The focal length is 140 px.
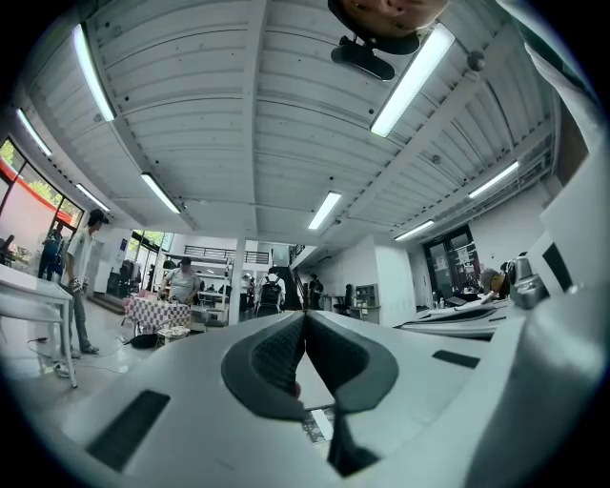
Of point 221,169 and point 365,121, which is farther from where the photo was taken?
point 221,169

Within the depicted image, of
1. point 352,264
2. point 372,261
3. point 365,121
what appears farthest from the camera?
point 352,264

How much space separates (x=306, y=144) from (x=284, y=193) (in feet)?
3.629

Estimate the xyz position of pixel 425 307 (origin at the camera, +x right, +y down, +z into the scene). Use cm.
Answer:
(425.8, 227.9, 385.9)

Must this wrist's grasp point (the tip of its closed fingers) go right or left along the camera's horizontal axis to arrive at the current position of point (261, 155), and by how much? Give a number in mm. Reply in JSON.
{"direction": "left", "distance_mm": 602}

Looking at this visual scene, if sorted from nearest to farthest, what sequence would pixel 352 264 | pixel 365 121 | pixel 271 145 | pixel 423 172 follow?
1. pixel 365 121
2. pixel 271 145
3. pixel 423 172
4. pixel 352 264

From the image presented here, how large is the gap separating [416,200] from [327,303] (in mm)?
4466

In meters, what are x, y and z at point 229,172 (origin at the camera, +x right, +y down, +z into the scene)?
(-1.217, -1.156, 2.084)

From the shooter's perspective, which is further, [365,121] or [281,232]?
[281,232]

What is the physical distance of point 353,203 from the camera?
2908mm

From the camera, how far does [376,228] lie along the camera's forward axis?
3.805 meters

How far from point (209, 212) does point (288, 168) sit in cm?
235.6

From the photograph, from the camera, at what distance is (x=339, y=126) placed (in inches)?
56.70

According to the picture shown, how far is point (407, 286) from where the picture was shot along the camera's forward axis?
3.744 meters

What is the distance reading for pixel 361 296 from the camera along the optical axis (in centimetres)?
397.5

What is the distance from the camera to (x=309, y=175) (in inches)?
88.05

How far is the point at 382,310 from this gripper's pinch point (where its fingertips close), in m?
4.174

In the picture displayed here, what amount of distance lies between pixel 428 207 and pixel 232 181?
440.2 centimetres

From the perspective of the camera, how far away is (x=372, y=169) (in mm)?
2039

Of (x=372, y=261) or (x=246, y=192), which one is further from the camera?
(x=372, y=261)

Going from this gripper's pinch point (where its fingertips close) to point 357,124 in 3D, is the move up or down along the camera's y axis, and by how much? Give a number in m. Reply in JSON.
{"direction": "up", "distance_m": 1.482}

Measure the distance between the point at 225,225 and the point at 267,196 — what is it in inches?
75.13

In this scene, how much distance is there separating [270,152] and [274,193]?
93.0 centimetres

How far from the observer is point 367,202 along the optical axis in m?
2.523

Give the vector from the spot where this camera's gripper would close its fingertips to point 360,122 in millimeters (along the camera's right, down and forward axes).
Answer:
(683, -1493, 1255)

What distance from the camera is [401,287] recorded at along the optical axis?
3671 millimetres

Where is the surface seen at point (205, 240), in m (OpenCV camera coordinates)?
(-4.696, -0.067, 6.148)
